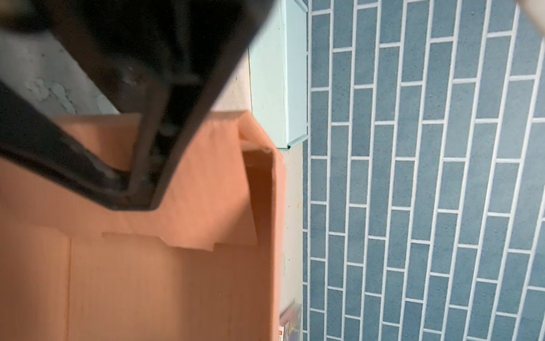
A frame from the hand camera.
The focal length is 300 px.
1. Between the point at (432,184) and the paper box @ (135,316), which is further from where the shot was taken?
point at (432,184)
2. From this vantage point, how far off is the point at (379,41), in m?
0.577
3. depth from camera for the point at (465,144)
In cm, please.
55.6
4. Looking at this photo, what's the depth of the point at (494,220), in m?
0.559
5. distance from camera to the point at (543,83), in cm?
51.1
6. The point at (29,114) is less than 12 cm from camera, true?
Yep.
